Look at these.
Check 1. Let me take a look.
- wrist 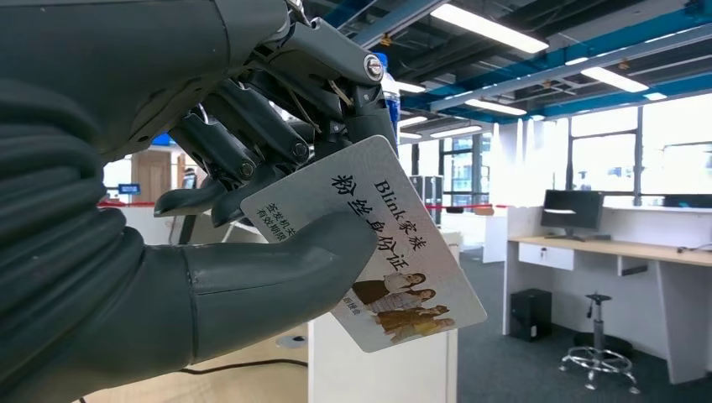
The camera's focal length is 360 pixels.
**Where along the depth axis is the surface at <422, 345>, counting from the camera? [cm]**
44.0 centimetres.

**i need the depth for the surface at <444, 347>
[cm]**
45.6 centimetres.

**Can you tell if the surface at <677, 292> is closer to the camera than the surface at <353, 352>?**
No.

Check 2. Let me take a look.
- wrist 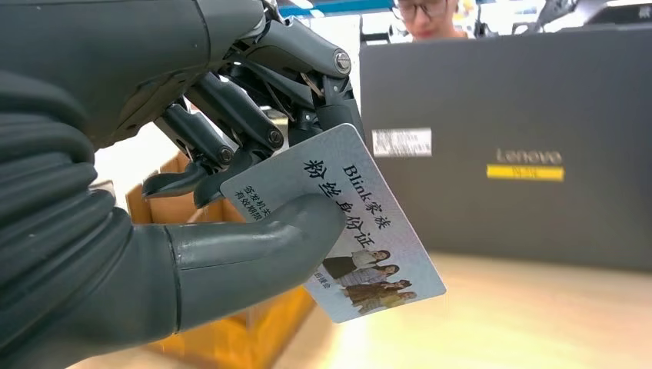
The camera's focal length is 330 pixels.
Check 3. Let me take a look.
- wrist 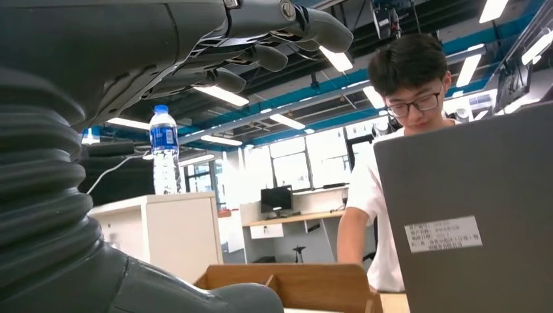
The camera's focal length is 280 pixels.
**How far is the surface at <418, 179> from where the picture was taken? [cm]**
28.5 centimetres.

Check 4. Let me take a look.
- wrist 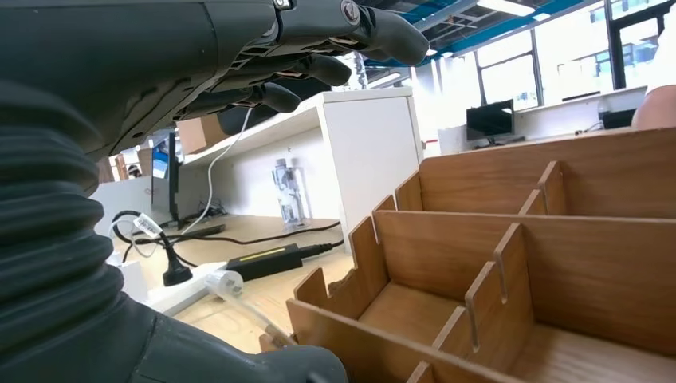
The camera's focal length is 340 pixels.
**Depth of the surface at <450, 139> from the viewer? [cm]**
300.4 centimetres.

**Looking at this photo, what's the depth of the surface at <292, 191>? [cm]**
93.7 centimetres.

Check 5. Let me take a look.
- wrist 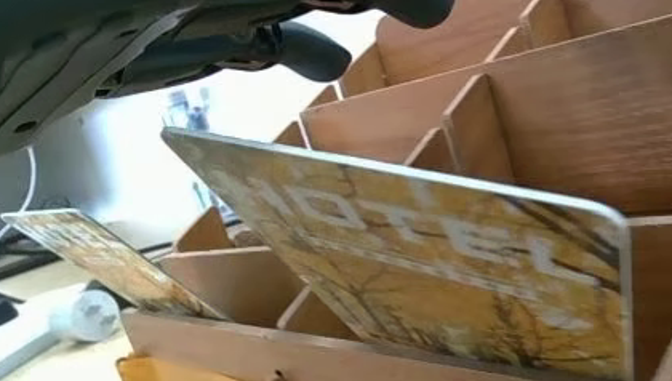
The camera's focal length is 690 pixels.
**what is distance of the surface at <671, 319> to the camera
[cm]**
10.9 centimetres.

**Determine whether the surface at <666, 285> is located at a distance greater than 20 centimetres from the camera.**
No.

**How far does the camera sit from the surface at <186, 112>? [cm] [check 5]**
100.1 centimetres.

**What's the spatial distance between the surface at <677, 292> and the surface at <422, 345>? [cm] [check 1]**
231.3 centimetres.

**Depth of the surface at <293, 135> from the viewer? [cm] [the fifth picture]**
28.3 centimetres.

